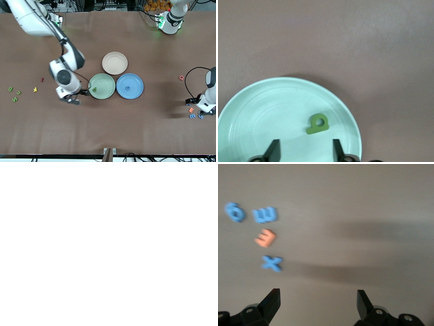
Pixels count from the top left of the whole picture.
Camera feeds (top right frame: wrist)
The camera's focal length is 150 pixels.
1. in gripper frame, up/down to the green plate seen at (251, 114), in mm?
20 mm up
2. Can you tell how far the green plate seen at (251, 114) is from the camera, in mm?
about 215 mm
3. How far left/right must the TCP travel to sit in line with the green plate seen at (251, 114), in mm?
84 mm left
